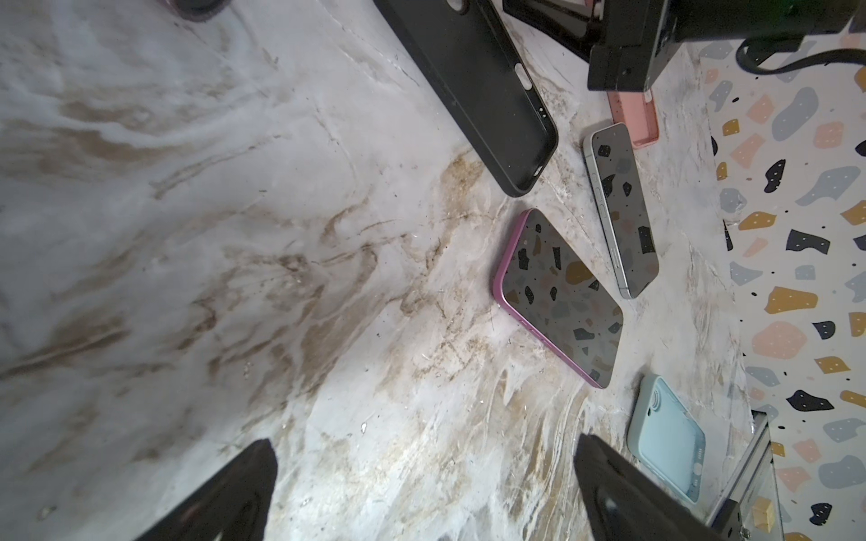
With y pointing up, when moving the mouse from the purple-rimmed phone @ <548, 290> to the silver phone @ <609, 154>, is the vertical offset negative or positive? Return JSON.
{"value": "positive"}
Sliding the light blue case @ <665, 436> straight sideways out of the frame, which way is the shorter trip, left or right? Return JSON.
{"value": "right"}
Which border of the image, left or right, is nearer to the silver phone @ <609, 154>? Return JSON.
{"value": "right"}
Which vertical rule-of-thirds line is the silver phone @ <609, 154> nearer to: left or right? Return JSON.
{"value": "right"}
